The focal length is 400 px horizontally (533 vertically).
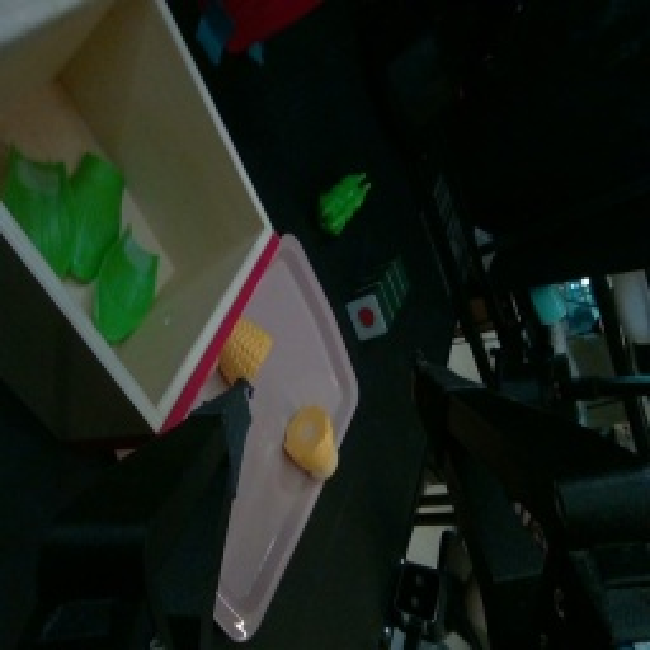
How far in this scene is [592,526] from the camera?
0.236 feet

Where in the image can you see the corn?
(311,443)

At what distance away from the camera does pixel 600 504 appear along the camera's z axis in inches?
2.85

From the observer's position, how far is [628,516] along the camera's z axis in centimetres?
7.2

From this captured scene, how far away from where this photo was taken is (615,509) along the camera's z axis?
72 millimetres

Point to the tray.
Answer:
[285, 521]
